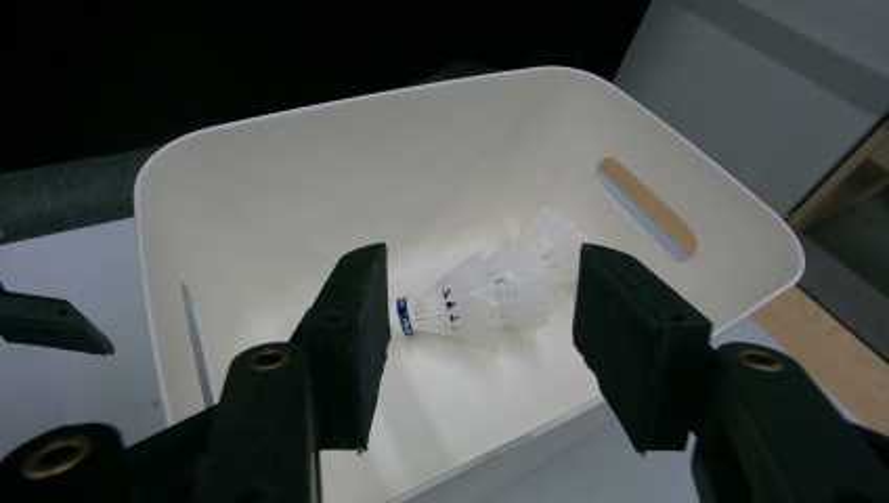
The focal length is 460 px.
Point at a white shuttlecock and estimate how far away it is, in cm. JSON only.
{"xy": [554, 237], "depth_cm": 31.6}
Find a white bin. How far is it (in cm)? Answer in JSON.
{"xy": [418, 168], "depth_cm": 28.7}
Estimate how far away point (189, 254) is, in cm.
21.4
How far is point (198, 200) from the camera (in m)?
0.216
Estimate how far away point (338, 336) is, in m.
0.072
